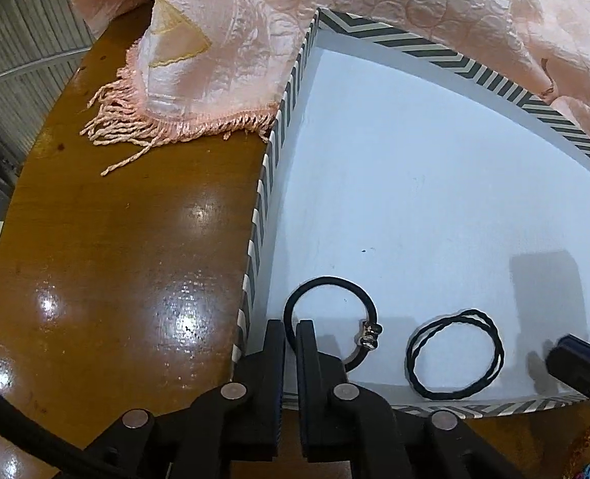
Query: So which is further, the spot at pixel (308, 195) or the spot at pixel (536, 162)?
Result: Probably the spot at pixel (536, 162).
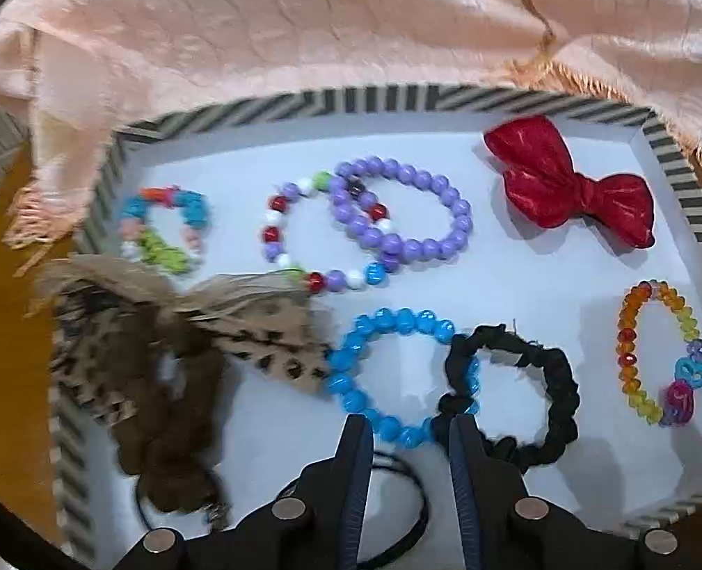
Query: So which is further, the spot at pixel (387, 359) or the spot at pixel (331, 110)?
Result: Probably the spot at pixel (331, 110).
